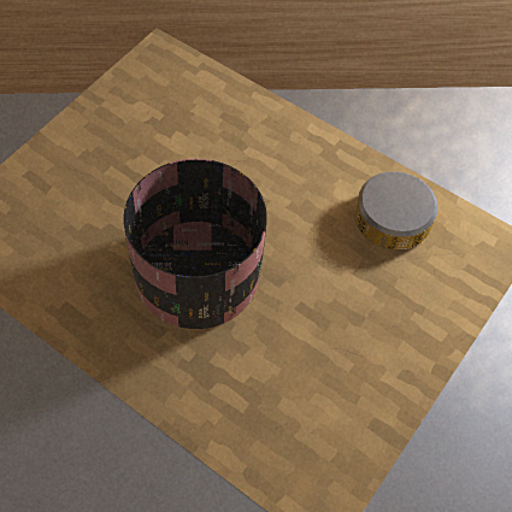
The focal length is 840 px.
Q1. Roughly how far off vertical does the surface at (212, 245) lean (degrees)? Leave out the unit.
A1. 90

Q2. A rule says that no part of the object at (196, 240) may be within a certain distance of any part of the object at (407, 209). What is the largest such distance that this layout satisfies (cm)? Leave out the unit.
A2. 12

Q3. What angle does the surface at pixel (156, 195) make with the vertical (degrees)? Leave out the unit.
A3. 1

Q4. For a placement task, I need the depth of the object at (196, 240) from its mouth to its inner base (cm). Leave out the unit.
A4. 11

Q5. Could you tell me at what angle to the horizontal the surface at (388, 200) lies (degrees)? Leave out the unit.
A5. 0

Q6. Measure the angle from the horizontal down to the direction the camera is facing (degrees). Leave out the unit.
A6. 59

